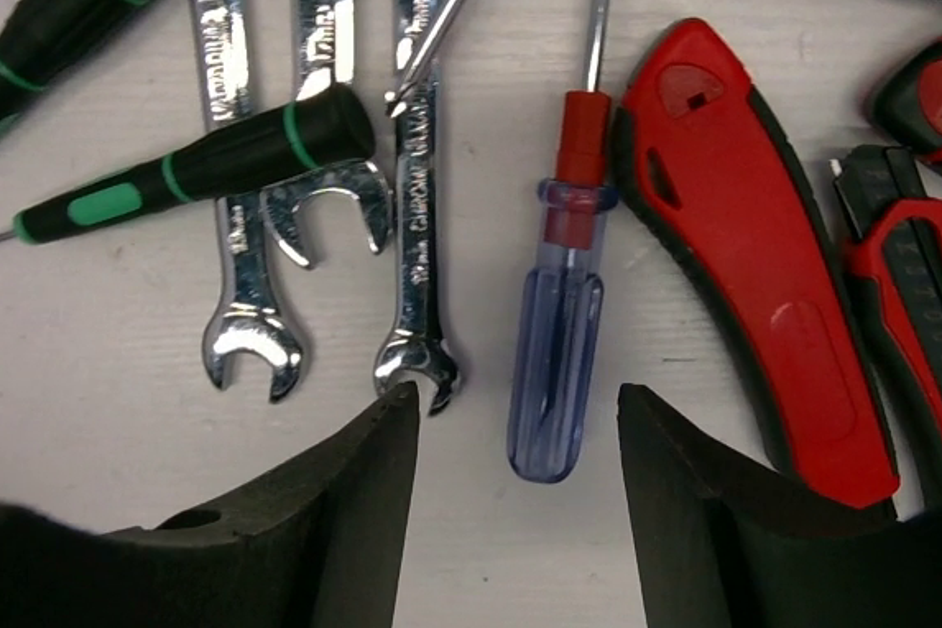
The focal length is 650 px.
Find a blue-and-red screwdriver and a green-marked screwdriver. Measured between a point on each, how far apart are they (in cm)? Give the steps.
Blue-and-red screwdriver: pixel (566, 286), depth ≈ 16.6 cm
Green-marked screwdriver: pixel (280, 143), depth ≈ 15.0 cm
Gap in the image plane ≈ 7.5 cm
Depth gap = 16.6 - 15.0 = 1.6 cm
Distance = √(gap in the image plane² + depth gap²) = √(7.5² + 1.6²) = 7.7 cm
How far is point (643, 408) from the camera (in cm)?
12.7
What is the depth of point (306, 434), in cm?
19.2
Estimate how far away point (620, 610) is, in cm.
20.7
